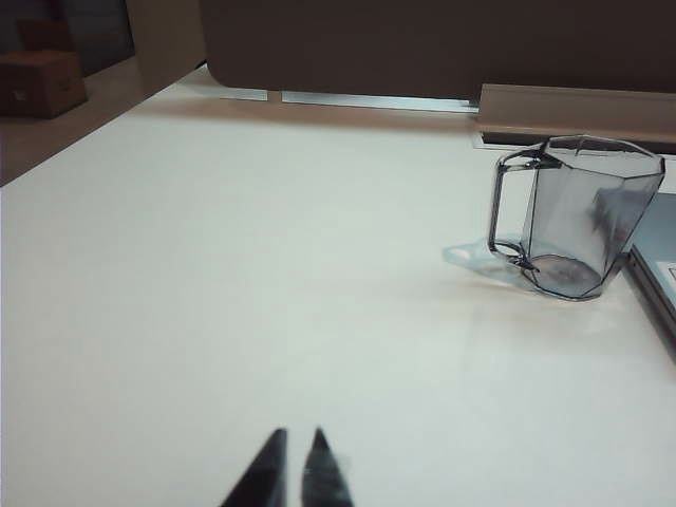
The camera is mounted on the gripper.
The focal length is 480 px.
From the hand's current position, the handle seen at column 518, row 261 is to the right.
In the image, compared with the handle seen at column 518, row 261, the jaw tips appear lower.
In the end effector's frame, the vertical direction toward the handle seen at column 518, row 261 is down.
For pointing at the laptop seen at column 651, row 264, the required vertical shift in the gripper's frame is down.
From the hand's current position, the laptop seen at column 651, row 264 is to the right.
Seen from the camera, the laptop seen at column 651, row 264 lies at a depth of 0.360 meters.
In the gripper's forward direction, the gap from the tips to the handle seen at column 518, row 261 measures 0.267 meters.
